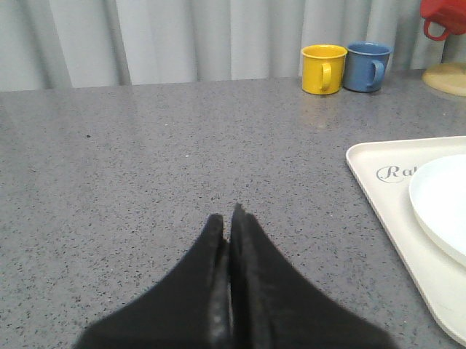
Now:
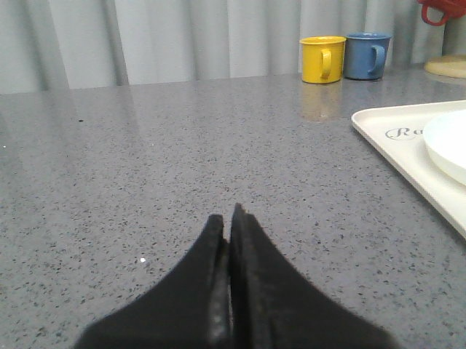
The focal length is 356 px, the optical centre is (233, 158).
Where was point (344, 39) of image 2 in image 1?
[344, 52]
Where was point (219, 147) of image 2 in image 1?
[221, 181]
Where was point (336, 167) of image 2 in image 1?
[328, 216]
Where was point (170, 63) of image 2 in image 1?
[171, 64]
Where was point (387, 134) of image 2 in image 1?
[378, 173]
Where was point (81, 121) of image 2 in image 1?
[88, 136]
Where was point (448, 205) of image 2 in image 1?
[423, 270]
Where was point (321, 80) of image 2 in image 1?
[320, 92]
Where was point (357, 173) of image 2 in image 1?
[347, 224]
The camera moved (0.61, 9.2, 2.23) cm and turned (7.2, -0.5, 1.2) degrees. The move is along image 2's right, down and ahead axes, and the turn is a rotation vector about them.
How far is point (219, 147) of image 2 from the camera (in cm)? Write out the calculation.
In image 1: (221, 181)
Lens distortion: small
Without the rotation = (221, 181) rotated by (-7.2, 0.5, -1.2) degrees = (225, 227)
Shift in y = 227 - 147 = 80 px
Pixels from centre = 227 - 158 = 69 px
Depth = (focal length * move down - pixels from centre * move ahead) / shift = (356 * 9.2 - 69 * 2.23) / 80 = (3275.2 - 153.87) / 80 = 3121.33 / 80 = 39.0 cm
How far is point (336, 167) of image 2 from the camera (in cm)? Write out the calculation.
In image 1: (328, 216)
Lens distortion: small
Without the rotation = (328, 216) rotated by (-7.2, 0.5, -1.2) degrees = (336, 261)
Shift in y = 261 - 167 = 94 px
Pixels from centre = 261 - 158 = 103 px
Depth = (focal length * move down - pixels from centre * move ahead) / shift = (356 * 9.2 - 103 * 2.23) / 94 = (3275.2 - 229.69) / 94 = 3045.51 / 94 = 32.4 cm
